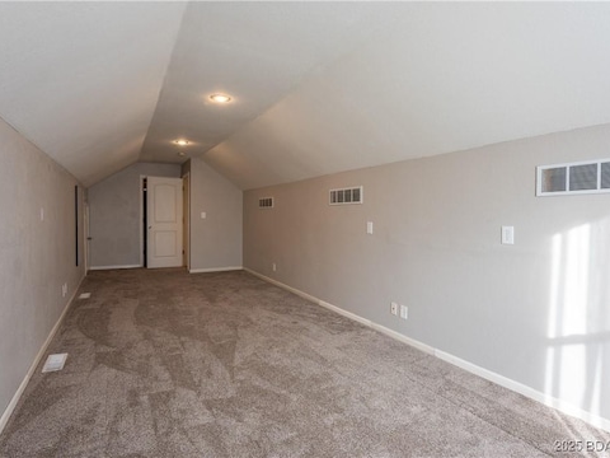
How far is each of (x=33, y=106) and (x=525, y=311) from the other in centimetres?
346

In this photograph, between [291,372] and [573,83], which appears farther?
[291,372]

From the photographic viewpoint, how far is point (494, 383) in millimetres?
2781

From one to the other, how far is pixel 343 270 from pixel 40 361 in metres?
3.12

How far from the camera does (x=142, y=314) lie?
4.51 metres

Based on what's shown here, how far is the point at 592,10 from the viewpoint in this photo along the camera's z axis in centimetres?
167

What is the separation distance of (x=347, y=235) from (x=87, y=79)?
3.07 m

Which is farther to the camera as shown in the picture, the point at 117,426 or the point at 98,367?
the point at 98,367

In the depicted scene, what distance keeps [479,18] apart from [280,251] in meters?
4.82

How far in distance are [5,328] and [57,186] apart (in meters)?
2.32

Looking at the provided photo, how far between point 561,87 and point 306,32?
147 centimetres

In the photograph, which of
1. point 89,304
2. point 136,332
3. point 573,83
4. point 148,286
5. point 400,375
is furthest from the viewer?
point 148,286

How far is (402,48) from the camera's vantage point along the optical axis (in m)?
2.32

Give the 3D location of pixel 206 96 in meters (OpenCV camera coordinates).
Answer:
(-0.92, -1.24, 3.52)

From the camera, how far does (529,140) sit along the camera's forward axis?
8.50 ft

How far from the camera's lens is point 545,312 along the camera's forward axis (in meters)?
2.53

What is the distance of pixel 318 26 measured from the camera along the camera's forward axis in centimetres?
219

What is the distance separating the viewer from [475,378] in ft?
9.43

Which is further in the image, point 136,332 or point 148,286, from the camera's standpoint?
point 148,286

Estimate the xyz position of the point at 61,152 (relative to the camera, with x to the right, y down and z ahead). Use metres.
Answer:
(-2.40, -0.76, 3.71)

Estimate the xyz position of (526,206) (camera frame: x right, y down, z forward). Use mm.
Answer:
(1516, -152, 2619)

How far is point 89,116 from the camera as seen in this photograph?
3.04m

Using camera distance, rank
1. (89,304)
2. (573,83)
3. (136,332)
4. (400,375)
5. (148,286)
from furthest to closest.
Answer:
(148,286) → (89,304) → (136,332) → (400,375) → (573,83)
